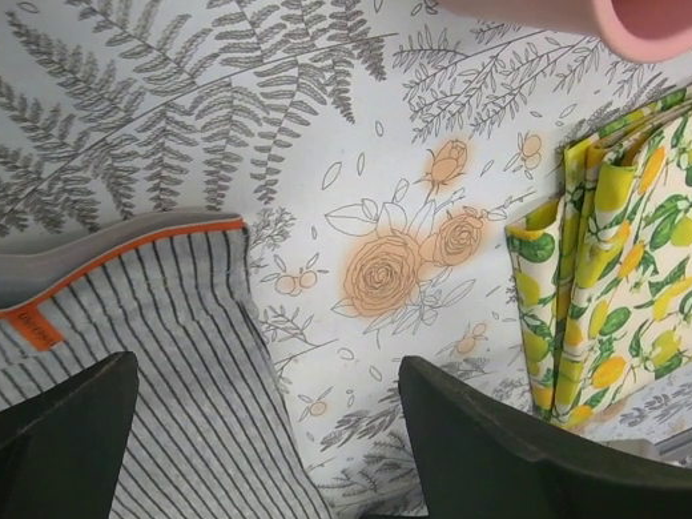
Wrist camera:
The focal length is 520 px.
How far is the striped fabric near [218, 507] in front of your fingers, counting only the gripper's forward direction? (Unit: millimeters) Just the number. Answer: 12
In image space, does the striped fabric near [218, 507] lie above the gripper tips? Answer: no
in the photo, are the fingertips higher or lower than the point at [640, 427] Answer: higher
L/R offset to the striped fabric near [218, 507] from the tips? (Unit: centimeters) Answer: left: 2.7
